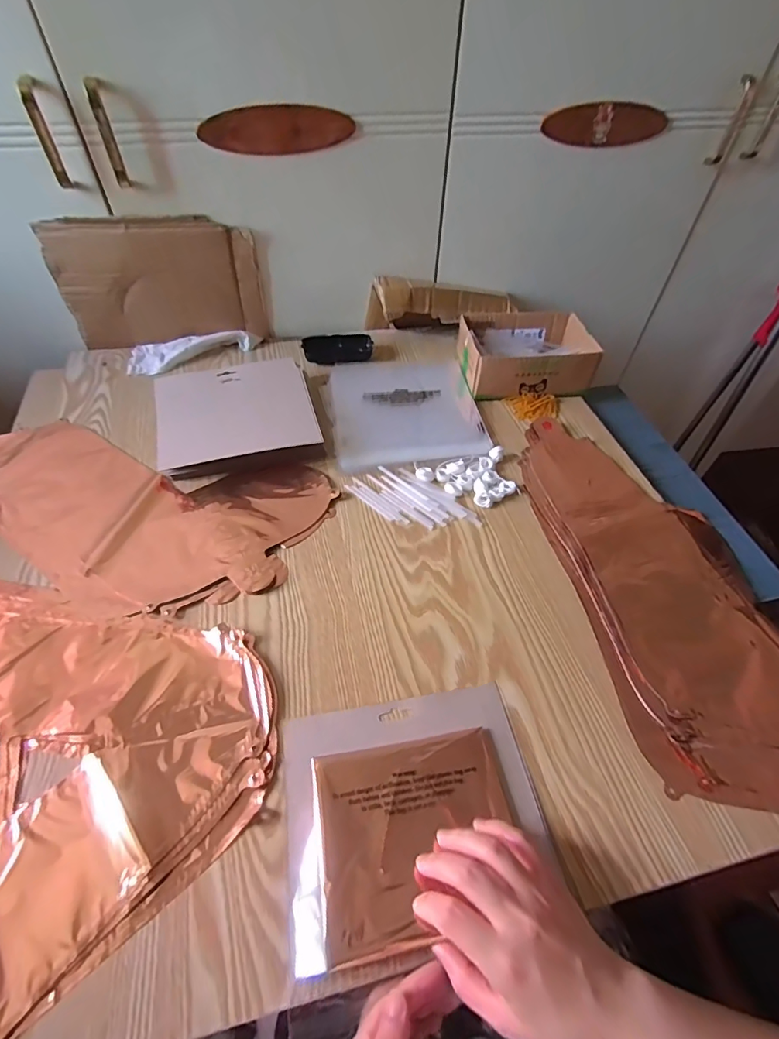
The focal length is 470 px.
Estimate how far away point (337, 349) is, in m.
0.734
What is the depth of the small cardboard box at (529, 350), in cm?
71.0
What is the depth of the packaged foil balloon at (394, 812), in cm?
36.6
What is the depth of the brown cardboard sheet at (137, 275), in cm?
69.2
